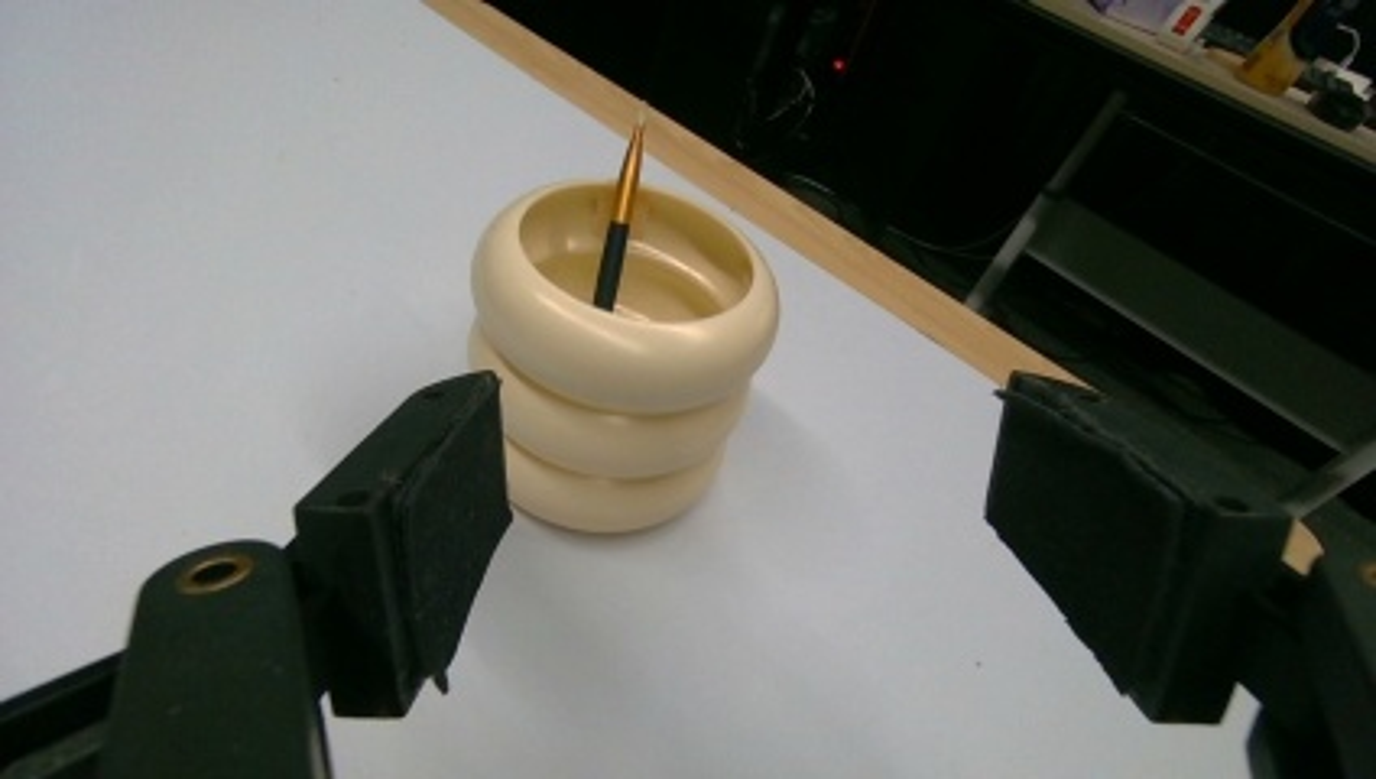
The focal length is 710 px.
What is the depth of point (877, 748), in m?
0.235
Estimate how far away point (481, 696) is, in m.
0.216
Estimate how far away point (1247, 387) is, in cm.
145.7
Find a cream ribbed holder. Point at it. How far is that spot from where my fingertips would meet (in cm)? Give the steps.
Where the fingertips would meet: at (742, 430), depth: about 11.2 cm
Cream ribbed holder: at (627, 378), depth: about 20.8 cm
Ahead = object depth - fingertip depth = 20.8 - 11.2 = 9.6 cm
Right of the fingertips: about -2.6 cm
Down from the fingertips: about -1.0 cm
Straight-line distance = sqrt(ahead^2 + right^2 + down^2) = sqrt(9.6^2 + (-2.6)^2 + (-1.0)^2) = 10.0 cm
